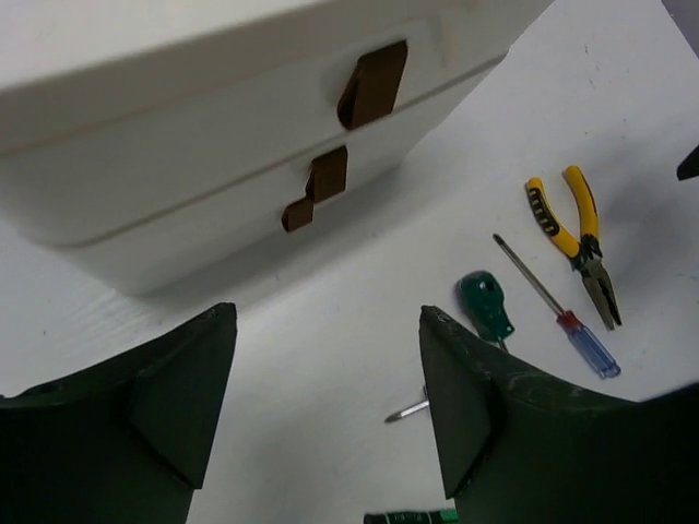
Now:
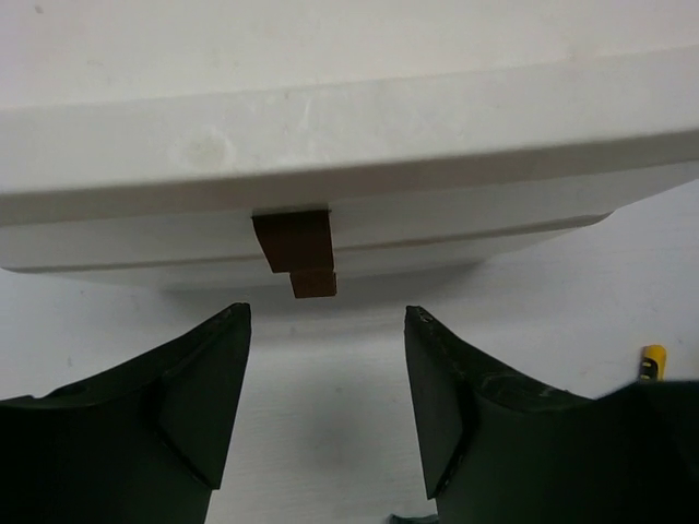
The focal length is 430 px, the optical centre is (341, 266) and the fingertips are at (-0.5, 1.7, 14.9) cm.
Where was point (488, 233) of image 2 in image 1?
[435, 93]
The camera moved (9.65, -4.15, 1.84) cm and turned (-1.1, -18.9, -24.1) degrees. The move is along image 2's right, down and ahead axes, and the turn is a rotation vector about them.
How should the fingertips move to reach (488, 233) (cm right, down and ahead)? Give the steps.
Same point in image 1: (435, 93)
Lens distortion: small
Without the rotation = (435, 93) rotated by (1.1, 18.9, 24.1) degrees = (680, 149)
Parallax in x = 680 - 488 = 192 px
Pixels from centre = 680 - 341 = 339 px
Depth = (focal length · move right - pixels from centre · move ahead) / parallax = (430 · 9.65 - 339 · 1.84) / 192 = (4149.5 - 623.76) / 192 = 3525.74 / 192 = 18.4 cm
Right of the camera = (x - centre x) · depth / focal length = (488 - 341) · 18.4 / 430 = 6.3 cm
Down from the camera = (y - centre y) · depth / focal length = (233 - 266) · 18.4 / 430 = -1.4 cm
From the fingertips = (right, down, depth) - fingertips = (6.3, -1.4, 18.4) - (-0.5, 1.7, 14.9) = (6.8, -3.1, 3.5) cm
Is that point where the fingertips would close? no
